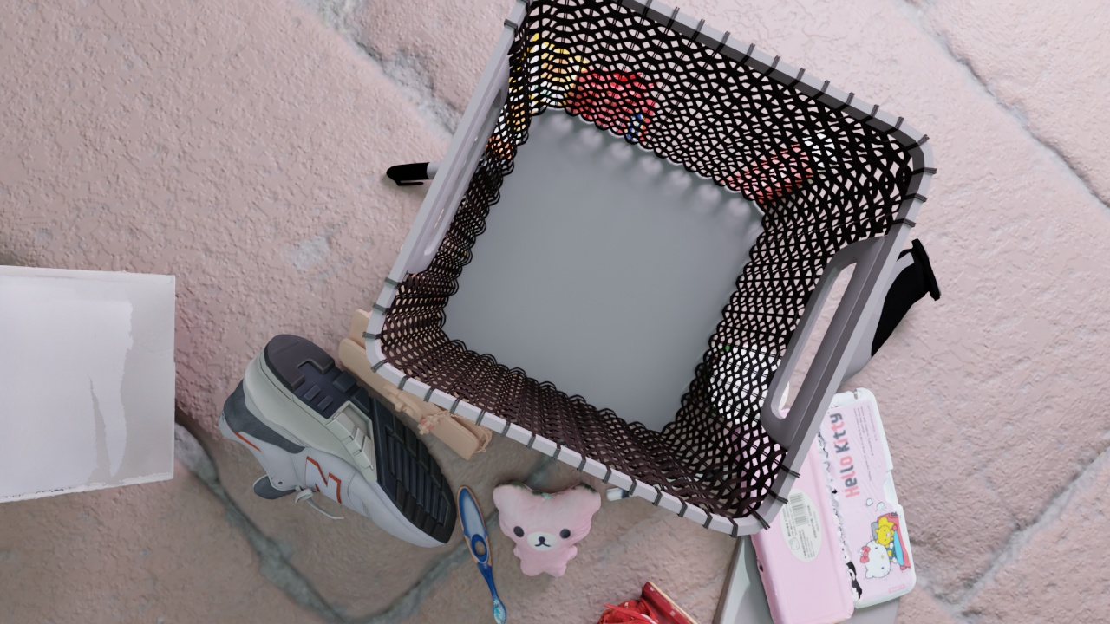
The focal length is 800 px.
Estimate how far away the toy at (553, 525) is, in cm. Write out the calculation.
Edges: (493, 500), (601, 500)
Physical size: about 10.0 cm
Size in the image = 601 - 493 = 108 px
Distance = focal length * physical size / size in the image = 800 * 10.0 / 108 = 74.1 cm
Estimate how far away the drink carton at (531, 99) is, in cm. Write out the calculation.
Edges: (559, 43), (501, 157)
Physical size: about 12.0 cm
Size in the image = sqrt((559 - 501)^2 + (157 - 43)^2) = 128 px
Distance = focal length * physical size / size in the image = 800 * 12.0 / 128 = 75.0 cm
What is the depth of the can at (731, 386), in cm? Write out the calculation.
Edges: (765, 347), (737, 423)
Physical size: about 7.2 cm
Size in the image = sqrt((765 - 737)^2 + (423 - 347)^2) = 81 px
Distance = focal length * physical size / size in the image = 800 * 7.2 / 81 = 71.1 cm
